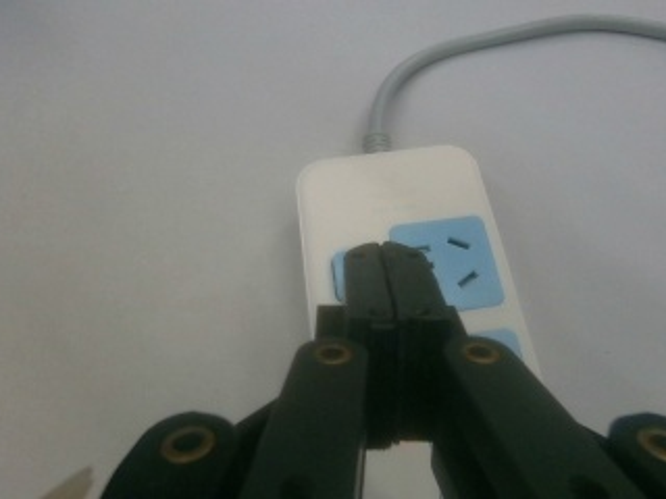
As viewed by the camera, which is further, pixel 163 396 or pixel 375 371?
pixel 163 396

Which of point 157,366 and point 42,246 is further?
point 42,246

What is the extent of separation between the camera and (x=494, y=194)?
19.8 centimetres

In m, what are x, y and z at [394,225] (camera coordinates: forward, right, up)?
(0.162, 0.022, 0.009)

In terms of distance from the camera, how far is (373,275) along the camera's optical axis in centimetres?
10.1

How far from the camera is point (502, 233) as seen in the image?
191 millimetres

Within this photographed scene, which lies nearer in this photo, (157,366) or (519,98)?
(157,366)

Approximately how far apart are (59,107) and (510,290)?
0.752 ft

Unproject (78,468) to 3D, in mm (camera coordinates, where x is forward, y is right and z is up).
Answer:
(161, -90, -78)

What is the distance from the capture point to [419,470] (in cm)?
13.1

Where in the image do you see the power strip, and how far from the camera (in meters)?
[400, 188], 0.169 meters

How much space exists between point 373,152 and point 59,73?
0.177 m

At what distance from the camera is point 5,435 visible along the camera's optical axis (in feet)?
0.547

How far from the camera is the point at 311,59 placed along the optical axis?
9.24 inches

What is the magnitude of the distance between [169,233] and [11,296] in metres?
0.068

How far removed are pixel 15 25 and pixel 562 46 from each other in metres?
0.298

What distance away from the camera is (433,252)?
15.7 cm

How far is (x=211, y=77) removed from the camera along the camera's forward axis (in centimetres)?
23.3
